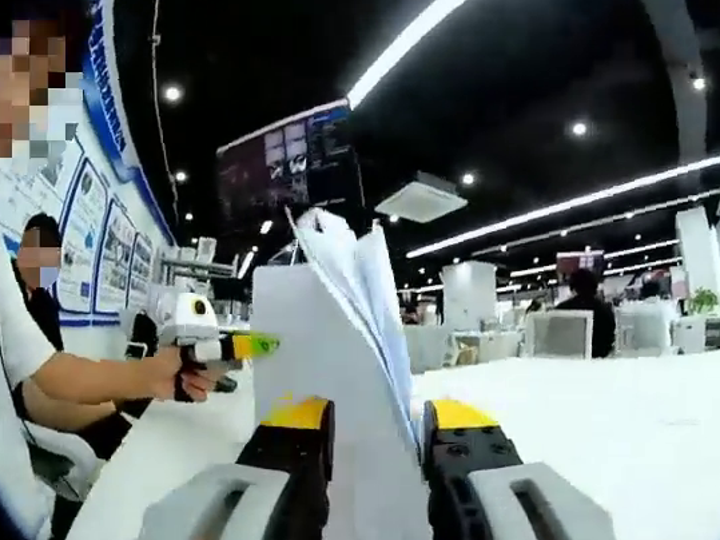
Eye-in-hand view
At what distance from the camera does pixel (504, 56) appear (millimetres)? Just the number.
1640

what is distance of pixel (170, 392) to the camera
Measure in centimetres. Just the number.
29.1

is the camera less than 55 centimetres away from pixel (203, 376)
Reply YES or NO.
YES

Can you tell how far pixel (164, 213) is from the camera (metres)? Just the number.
3.897

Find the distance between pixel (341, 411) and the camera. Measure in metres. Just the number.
0.240

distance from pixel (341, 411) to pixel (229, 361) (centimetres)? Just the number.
15.7

